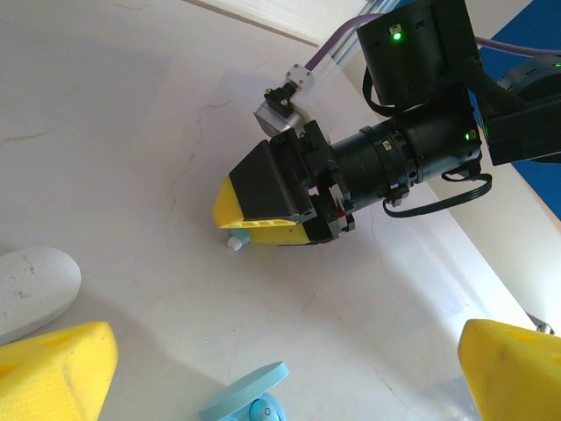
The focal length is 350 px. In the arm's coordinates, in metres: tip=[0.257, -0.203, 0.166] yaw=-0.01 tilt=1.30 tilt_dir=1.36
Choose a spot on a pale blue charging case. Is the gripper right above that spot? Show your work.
Pale blue charging case: at (244, 401)
Going straight down, the gripper lands: below the image
Gap right in the image ~ 0.044 m
Gap up in the image ~ 0.014 m
Image right, in the arm's axes = (cos(yaw), sin(yaw)) = (cos(-0.01), sin(-0.01)) = (1.000, -0.010)
Image up, in the arm's axes = (-sin(yaw), cos(yaw)) = (0.010, 1.000)
Move = gap right * image right + gap up * image up = 0.044 * (1.000, -0.010) + 0.014 * (0.010, 1.000) = (0.044, 0.014) m
Target = tip + move = (0.257, -0.203) + (0.044, 0.014) = (0.301, -0.189) m
Distance to move = sqrt(0.044**2 + 0.014**2) = 0.046 m
Lined up (within 0.02 m)? 0.046 >= 0.02, so no
